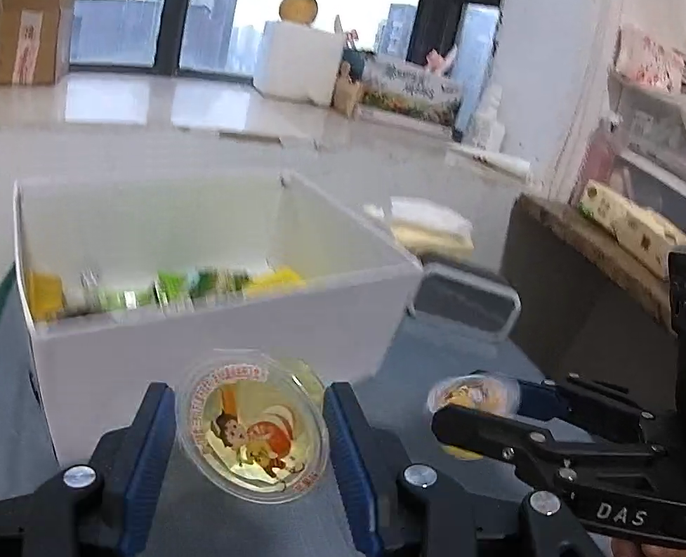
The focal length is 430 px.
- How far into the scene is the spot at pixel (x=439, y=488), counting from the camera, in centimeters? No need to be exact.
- Approximately 7 cm
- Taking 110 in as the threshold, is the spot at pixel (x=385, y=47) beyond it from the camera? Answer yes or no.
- No
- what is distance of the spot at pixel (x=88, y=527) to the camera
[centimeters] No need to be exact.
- Approximately 6 cm
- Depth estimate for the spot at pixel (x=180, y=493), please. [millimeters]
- Approximately 240 mm
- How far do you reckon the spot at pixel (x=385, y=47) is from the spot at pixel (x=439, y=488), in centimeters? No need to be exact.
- Approximately 130 cm
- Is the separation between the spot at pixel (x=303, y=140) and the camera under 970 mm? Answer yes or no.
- Yes
